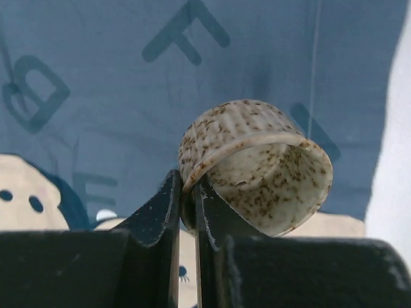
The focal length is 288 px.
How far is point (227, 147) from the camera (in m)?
0.11
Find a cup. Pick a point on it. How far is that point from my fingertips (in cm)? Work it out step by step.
Where the fingertips would meet: at (189, 173), depth ≈ 14.9 cm
Cup: at (255, 165), depth ≈ 15.9 cm
Ahead = object depth − fingertip depth = 15.9 − 14.9 = 1.0 cm
Right of the fingertips ≈ 3.6 cm
Down from the fingertips ≈ -0.3 cm
Distance = √(ahead² + right² + down²) = √(1.0² + 3.6² + (-0.3)²) = 3.7 cm
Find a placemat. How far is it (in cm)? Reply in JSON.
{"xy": [108, 66], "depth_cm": 21.5}
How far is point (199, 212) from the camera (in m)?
0.09
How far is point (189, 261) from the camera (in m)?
0.09
